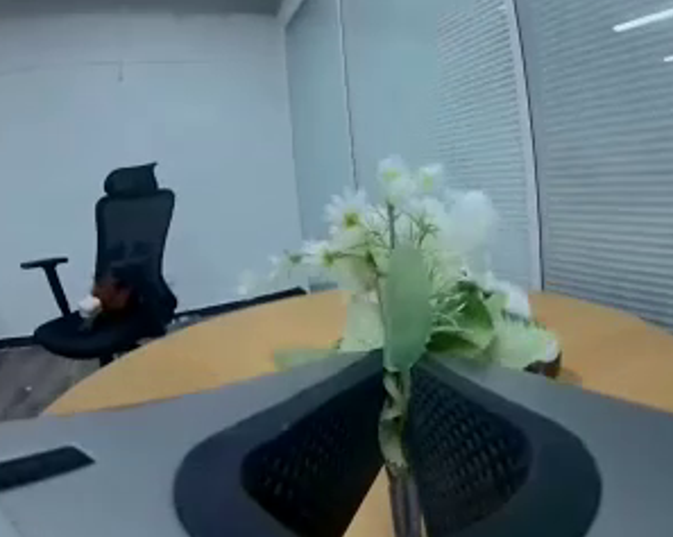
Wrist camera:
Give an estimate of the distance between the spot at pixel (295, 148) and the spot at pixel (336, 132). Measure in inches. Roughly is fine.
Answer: 32 inches
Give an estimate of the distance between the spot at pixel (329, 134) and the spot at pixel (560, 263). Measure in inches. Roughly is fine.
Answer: 60 inches
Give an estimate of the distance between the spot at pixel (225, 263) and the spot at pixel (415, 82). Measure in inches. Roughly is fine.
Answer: 83 inches
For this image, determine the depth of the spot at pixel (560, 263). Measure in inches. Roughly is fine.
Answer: 30 inches
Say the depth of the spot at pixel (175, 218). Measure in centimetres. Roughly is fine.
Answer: 257 centimetres
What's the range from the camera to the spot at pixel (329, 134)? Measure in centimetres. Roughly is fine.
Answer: 191 centimetres
